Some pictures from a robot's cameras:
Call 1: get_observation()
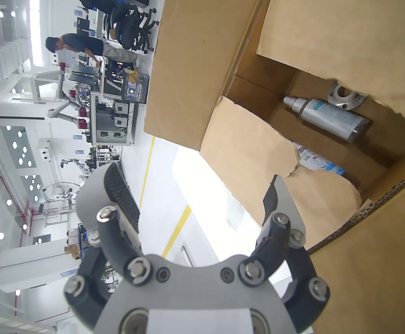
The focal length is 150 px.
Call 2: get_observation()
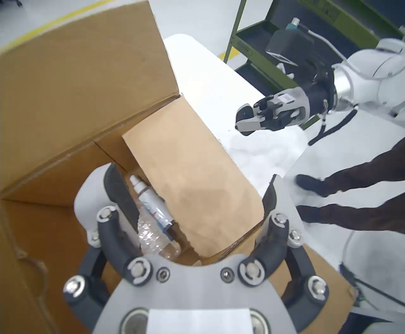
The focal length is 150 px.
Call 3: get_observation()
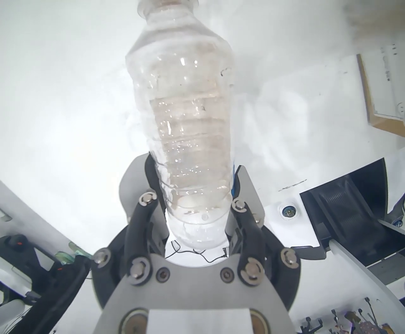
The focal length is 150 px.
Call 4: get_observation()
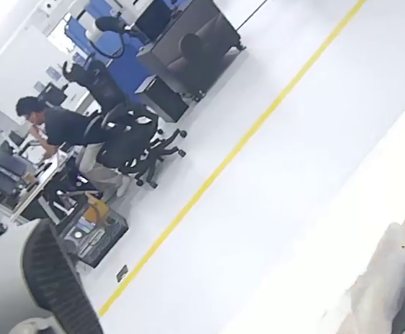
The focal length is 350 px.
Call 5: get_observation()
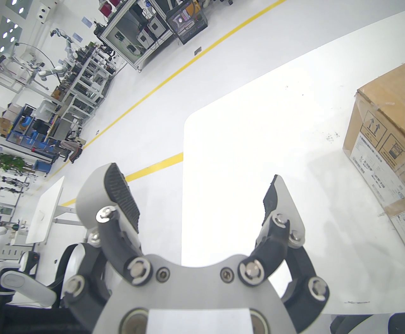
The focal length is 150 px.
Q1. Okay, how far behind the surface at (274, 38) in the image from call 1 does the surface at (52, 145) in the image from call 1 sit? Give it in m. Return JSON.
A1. {"answer_m": 5.7}

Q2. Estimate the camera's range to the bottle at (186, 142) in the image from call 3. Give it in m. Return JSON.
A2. {"answer_m": 0.1}

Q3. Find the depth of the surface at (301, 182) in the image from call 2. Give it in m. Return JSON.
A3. {"answer_m": 1.1}

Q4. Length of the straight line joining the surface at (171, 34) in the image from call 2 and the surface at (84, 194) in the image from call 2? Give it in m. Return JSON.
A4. {"answer_m": 1.9}

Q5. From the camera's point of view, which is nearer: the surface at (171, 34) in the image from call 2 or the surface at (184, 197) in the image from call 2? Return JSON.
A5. {"answer": "surface at (184, 197) in the image from call 2"}

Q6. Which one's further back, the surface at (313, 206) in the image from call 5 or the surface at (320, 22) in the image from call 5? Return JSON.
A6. {"answer": "surface at (320, 22) in the image from call 5"}

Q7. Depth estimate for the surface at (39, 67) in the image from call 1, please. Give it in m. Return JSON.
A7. {"answer_m": 5.5}

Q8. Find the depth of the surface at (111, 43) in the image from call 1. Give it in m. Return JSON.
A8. {"answer_m": 2.6}

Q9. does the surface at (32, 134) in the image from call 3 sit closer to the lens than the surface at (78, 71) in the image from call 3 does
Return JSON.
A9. {"answer": false}

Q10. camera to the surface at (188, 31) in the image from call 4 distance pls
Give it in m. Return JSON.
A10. {"answer_m": 3.5}

